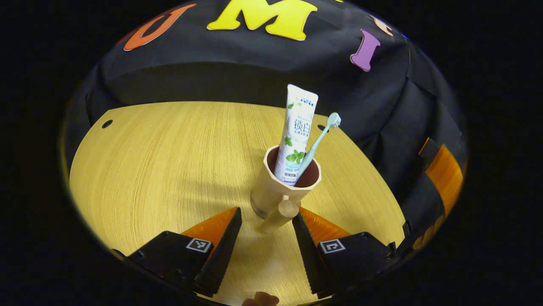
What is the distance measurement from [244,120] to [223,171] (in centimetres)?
22.9

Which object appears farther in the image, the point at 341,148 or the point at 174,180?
the point at 341,148

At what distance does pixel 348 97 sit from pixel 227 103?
59.2 cm

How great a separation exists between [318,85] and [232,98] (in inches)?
14.80

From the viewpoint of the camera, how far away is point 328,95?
54.1 centimetres

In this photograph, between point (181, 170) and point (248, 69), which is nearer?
point (181, 170)

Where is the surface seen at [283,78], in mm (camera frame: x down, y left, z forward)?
(-353, -54, 451)

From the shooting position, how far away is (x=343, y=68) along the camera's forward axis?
0.42m

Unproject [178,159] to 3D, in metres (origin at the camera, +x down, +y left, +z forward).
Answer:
(0.005, 0.207, 0.259)

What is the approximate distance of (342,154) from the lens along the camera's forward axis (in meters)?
0.44

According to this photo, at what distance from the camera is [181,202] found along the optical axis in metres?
0.20

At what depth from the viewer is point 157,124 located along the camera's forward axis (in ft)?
1.03

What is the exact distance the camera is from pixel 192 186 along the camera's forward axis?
0.23m

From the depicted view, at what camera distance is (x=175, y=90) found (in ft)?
1.25

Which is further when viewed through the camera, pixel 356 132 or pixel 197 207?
pixel 356 132

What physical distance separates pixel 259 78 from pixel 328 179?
46.3cm

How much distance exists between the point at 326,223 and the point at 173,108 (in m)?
0.58

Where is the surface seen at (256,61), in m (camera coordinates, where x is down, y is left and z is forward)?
(-0.398, 0.046, 0.380)

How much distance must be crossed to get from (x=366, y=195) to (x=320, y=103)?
498 millimetres

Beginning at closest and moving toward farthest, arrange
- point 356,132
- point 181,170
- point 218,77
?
1. point 181,170
2. point 218,77
3. point 356,132

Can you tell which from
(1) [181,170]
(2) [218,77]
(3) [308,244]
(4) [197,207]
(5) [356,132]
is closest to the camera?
(3) [308,244]

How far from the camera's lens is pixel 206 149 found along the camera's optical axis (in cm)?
30.3

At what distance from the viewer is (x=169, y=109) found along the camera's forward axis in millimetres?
377
